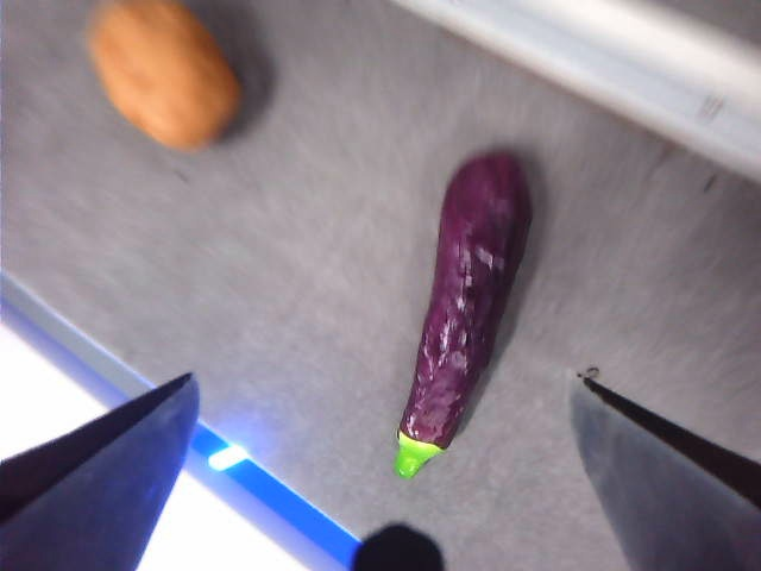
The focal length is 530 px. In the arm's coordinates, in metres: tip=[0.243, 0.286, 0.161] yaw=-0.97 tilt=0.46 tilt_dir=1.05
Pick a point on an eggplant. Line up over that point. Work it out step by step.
Eggplant: pixel (488, 205)
Going straight down, the gripper lands at: (442, 348)
Gap right in the image ≈ 0.021 m
Gap up in the image ≈ 0.067 m
Image right, in the arm's axes = (cos(yaw), sin(yaw)) = (cos(-0.97), sin(-0.97)) = (0.565, -0.825)
Image up, in the arm's axes = (-sin(yaw), cos(yaw)) = (0.825, 0.565)
Move = gap right · image right + gap up · image up = 0.021 · (0.565, -0.825) + 0.067 · (0.825, 0.565) = (0.067, 0.021) m
New position = tip + move = (0.243, 0.286) + (0.067, 0.021) = (0.310, 0.307) m
Length of the move = √(0.067² + 0.021²) = 0.070 m
Lined up to begin with (within 0.02 m)? 0.070 ≥ 0.02, so no
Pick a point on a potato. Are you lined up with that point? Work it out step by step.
Potato: pixel (162, 68)
Going straight down, the gripper lands at: (442, 348)
Gap right in the image ≈ -0.133 m
Gap up in the image ≈ 0.132 m
Image right, in the arm's axes = (cos(yaw), sin(yaw)) = (cos(-0.97), sin(-0.97)) = (0.565, -0.825)
Image up, in the arm's axes = (-sin(yaw), cos(yaw)) = (0.825, 0.565)
Move = gap right · image right + gap up · image up = -0.133 · (0.565, -0.825) + 0.132 · (0.825, 0.565) = (0.034, 0.184) m
New position = tip + move = (0.243, 0.286) + (0.034, 0.184) = (0.277, 0.470) m
Length of the move = √(0.034² + 0.184²) = 0.187 m
Lined up (within 0.02 m)? 0.187 ≥ 0.02, so no
